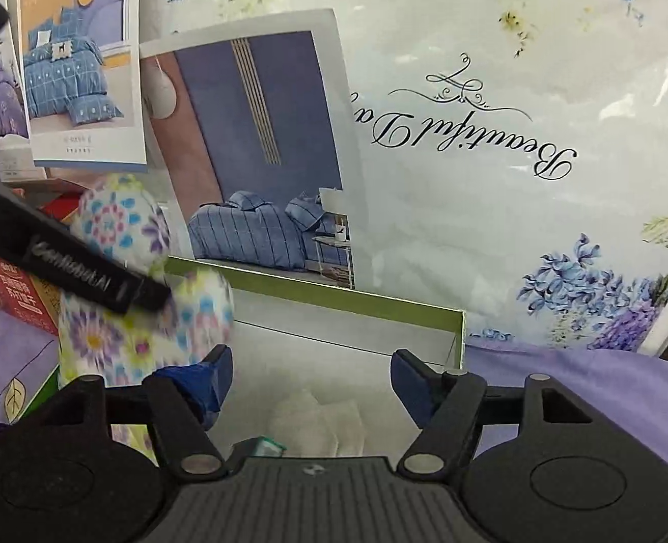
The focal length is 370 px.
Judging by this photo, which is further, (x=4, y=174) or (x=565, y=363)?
(x=4, y=174)

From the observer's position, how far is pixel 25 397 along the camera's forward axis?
263 mm

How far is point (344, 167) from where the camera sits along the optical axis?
0.811 feet

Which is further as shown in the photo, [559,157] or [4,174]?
[4,174]

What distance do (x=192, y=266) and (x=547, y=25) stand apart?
0.333m

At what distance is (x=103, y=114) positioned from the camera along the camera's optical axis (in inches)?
10.72

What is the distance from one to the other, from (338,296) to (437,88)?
168 mm

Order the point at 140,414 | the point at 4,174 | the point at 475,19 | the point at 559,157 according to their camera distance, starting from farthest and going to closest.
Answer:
the point at 4,174 → the point at 559,157 → the point at 475,19 → the point at 140,414

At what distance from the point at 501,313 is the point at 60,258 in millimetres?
305

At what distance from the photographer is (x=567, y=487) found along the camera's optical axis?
0.045m

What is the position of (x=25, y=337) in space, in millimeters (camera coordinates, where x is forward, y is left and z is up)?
(318, 346, -79)

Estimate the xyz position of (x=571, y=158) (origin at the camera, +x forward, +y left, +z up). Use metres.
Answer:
(0.216, -0.164, 0.076)

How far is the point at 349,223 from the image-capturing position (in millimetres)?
284

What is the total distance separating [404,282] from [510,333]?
107mm

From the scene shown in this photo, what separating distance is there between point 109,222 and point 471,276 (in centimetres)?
25.9

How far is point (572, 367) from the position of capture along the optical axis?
0.281 metres

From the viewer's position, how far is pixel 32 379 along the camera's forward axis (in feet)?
0.919

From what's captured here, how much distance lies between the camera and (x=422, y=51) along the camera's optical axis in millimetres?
208

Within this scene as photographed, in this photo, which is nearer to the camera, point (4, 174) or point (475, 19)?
point (475, 19)

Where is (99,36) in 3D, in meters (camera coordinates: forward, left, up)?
(0.234, 0.201, 0.203)

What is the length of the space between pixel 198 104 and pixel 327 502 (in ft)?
0.918

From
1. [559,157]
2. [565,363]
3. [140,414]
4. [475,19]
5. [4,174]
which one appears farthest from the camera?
[4,174]

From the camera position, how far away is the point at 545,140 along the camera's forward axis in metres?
0.216
